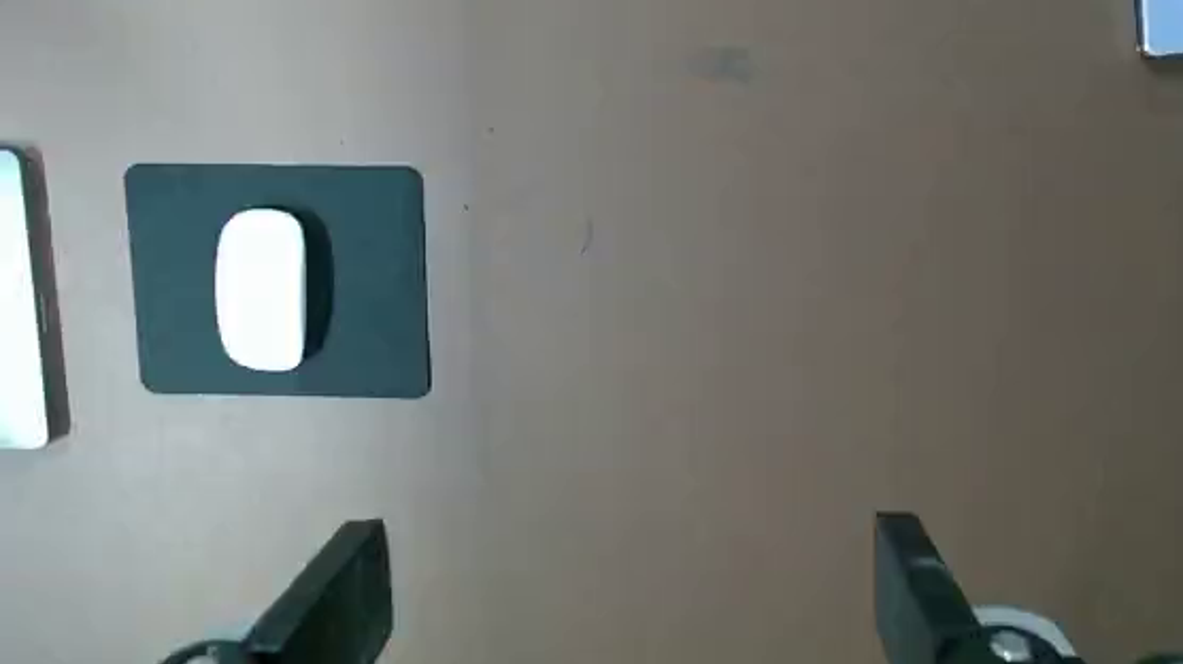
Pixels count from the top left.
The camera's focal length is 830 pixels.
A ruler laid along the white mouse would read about 110 millimeters.
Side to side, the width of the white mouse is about 63 millimeters.
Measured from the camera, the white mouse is 554 millimeters away.
